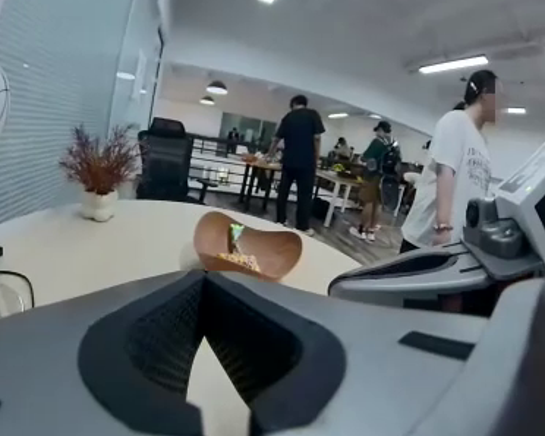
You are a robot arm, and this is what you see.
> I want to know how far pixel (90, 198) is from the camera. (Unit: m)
0.451 meters.
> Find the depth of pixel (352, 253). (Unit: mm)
2934 millimeters.
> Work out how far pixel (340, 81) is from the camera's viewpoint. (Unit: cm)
360.4 centimeters.
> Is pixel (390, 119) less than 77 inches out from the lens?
No.
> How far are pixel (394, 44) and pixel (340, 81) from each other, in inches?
56.3 inches.
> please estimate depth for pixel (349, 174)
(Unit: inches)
157.7 inches.
